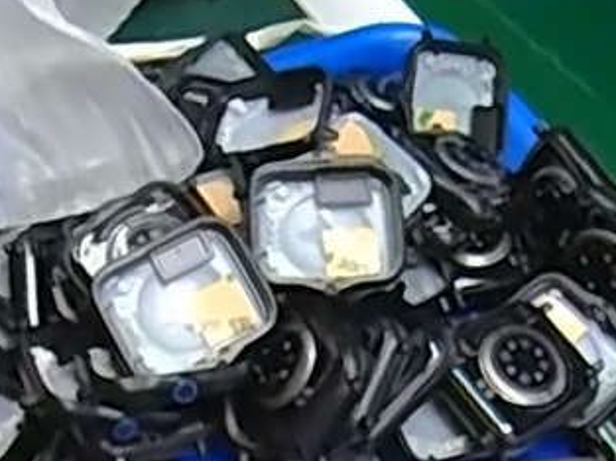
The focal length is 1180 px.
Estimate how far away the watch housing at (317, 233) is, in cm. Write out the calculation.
Endpoints: (248, 226), (405, 227)
Real size ≈ 4.4 cm
Size in pixels = sqrt((405 - 248)^2 + (227 - 226)^2) = 157 px
Depth = focal length * real size / size in pixels = 1180 * 4.4 / 157 = 33.1 cm
